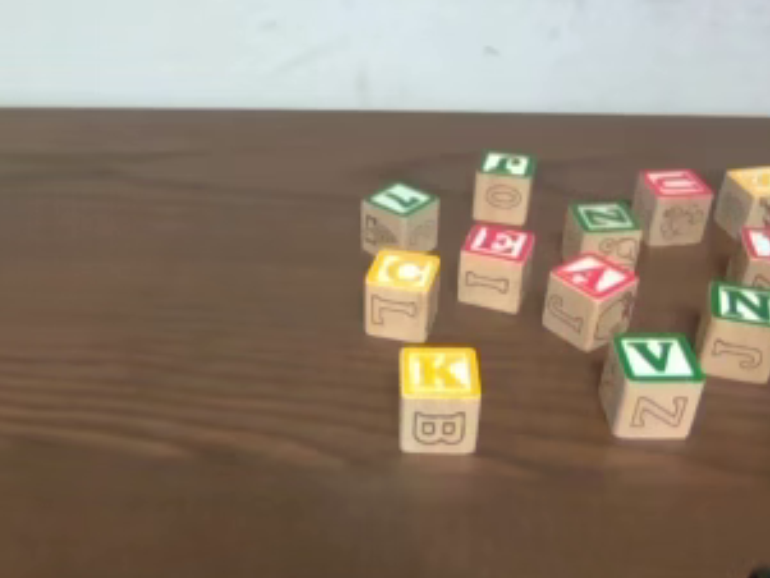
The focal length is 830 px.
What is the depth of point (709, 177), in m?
0.510
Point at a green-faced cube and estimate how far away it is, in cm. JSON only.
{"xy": [745, 318], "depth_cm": 34.4}
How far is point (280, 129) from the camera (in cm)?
59.0
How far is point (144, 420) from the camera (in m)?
0.352
